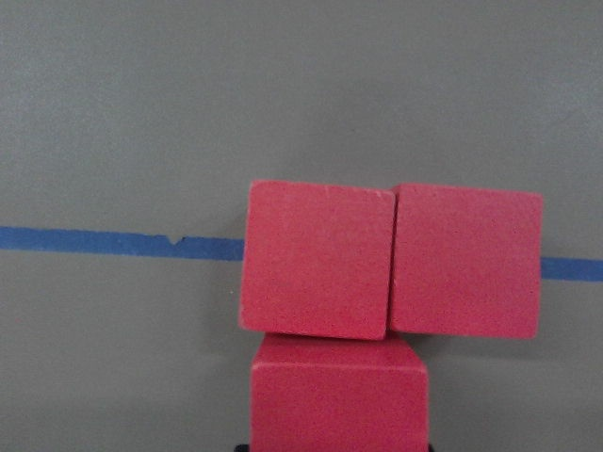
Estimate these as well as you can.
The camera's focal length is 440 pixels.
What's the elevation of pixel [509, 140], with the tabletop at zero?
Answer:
approx. 0.0 centimetres
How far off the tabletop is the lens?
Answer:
approx. 19.6 centimetres
